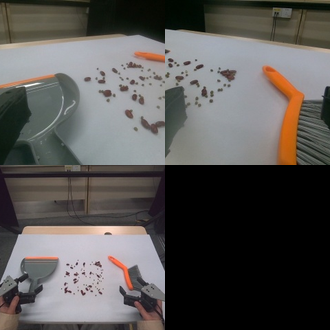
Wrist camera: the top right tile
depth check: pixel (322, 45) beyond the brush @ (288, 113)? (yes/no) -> yes
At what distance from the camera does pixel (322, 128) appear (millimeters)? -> Its depth is about 177 millimeters.
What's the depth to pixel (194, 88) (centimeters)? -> Its depth is about 24.4 centimeters.
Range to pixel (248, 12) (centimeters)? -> Looks like 146.6 centimeters.
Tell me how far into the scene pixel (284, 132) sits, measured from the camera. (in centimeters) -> Roughly 15.9 centimeters from the viewpoint.
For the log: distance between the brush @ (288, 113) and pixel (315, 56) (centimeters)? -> Somewhere around 25.5 centimeters.
